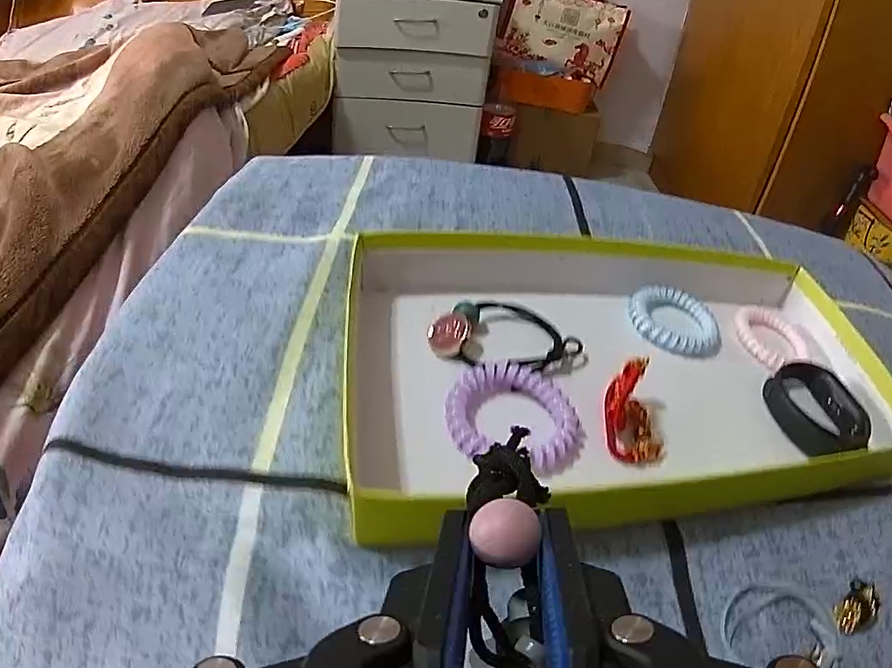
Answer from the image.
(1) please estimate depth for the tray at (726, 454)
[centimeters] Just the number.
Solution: 22.7
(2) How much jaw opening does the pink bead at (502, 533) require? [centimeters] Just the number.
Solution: 1.4
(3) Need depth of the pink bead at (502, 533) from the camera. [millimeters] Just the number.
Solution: 104
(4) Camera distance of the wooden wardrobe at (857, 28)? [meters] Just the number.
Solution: 0.710
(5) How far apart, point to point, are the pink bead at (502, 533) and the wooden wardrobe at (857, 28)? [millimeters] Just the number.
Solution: 1191
